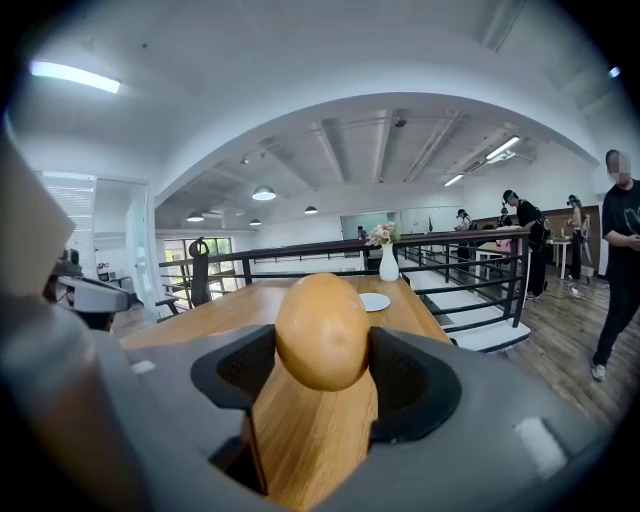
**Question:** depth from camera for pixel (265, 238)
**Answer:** 6.76m

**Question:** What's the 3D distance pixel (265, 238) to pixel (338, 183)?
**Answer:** 4.08m

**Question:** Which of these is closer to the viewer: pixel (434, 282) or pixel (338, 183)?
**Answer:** pixel (434, 282)

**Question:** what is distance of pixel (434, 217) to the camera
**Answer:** 5.00m

